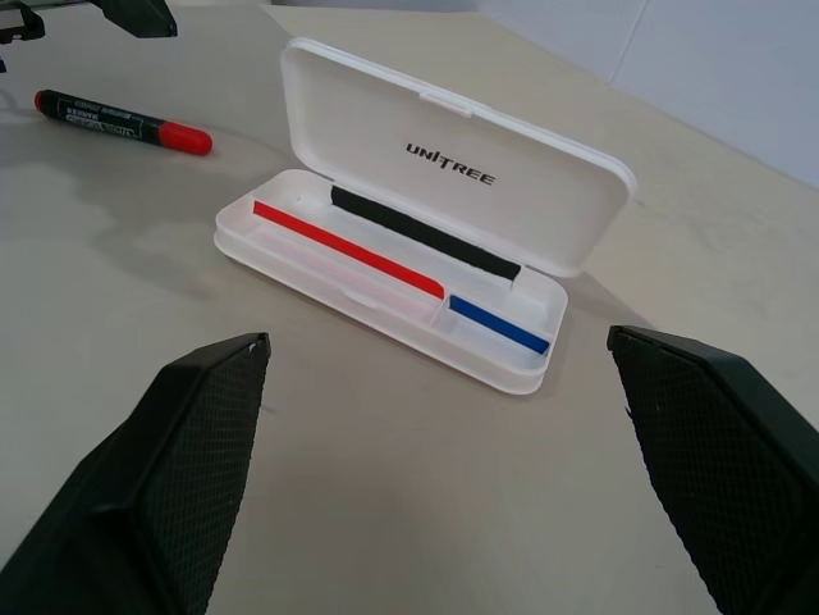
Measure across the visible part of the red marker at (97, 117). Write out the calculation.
Actual span ~ 12.5 cm
Opposite edges: (35, 101), (212, 147)
Span in pixels = sqrt((212 - 35)**2 + (147 - 101)**2) = 183 px
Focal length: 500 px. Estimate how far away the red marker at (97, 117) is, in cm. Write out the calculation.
Distance = focal length * actual span / span in pixels = 500 * 12.5 / 183 = 34.2 cm
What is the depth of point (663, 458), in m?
0.081
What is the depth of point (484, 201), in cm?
27.1
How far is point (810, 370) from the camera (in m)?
0.303
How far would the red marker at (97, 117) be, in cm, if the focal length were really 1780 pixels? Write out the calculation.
Distance = focal length * actual span / span in pixels = 1780 * 12.5 / 183 = 121.6 cm
